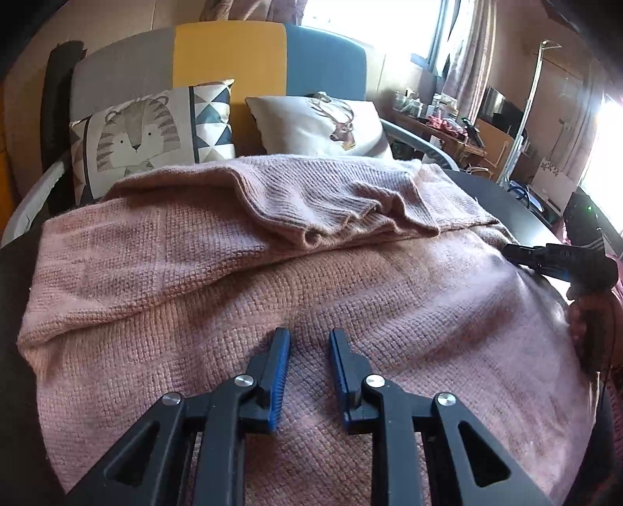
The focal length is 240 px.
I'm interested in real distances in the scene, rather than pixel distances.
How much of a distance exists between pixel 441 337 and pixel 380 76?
1472 mm

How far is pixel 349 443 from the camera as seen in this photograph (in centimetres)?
8.6

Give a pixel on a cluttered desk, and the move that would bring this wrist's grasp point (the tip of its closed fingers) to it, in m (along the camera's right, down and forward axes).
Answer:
(447, 120), offset (0.766, -0.861, 0.814)

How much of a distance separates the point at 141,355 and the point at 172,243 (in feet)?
0.227

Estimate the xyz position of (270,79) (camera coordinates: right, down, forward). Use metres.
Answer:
(-0.119, -0.633, 0.594)

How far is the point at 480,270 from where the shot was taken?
187 mm

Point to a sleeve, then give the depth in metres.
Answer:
[311, 194], 0.168 metres

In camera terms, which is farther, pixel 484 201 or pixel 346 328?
pixel 484 201

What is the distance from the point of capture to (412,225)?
18.0 centimetres

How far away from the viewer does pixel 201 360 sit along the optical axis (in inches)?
4.12

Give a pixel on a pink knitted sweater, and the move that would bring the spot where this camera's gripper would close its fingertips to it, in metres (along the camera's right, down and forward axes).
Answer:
(194, 265), offset (-0.062, -0.039, -0.008)

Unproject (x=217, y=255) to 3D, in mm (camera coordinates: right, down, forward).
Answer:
(-50, -10, 127)

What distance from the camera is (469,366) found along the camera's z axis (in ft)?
0.377

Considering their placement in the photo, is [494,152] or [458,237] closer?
[458,237]

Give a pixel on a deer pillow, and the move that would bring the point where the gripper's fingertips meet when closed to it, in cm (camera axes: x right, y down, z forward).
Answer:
(322,124), offset (4.9, -48.5, 50.0)

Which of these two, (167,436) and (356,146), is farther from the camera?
(356,146)

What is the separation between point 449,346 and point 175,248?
176mm

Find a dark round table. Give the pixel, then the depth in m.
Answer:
(506,210), 0.409 m

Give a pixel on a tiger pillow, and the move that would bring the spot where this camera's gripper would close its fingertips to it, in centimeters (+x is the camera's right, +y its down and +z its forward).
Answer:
[143,132], offset (-42.4, -40.0, 30.5)

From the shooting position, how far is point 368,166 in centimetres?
21.8

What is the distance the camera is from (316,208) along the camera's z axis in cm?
15.6

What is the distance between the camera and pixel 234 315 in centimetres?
12.0

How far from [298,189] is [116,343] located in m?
0.155
